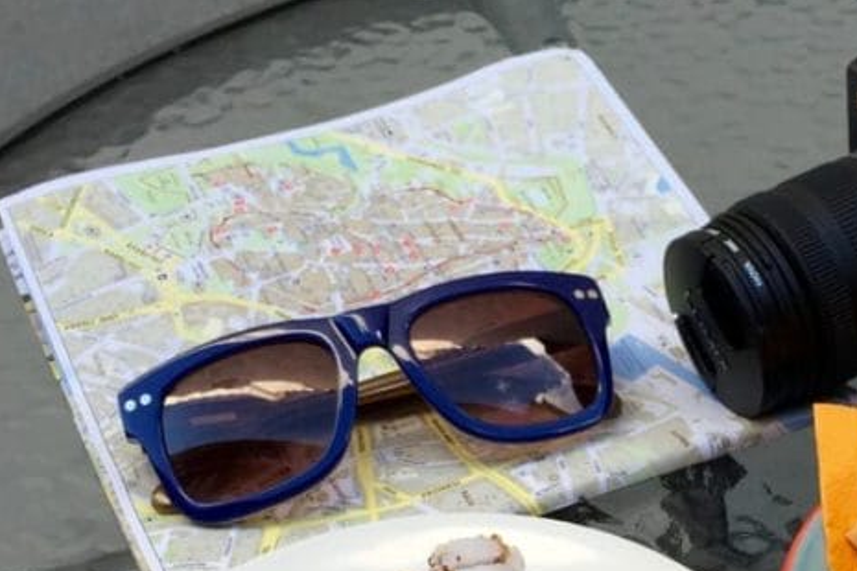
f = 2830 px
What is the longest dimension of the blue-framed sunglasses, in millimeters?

It's about 143mm long.

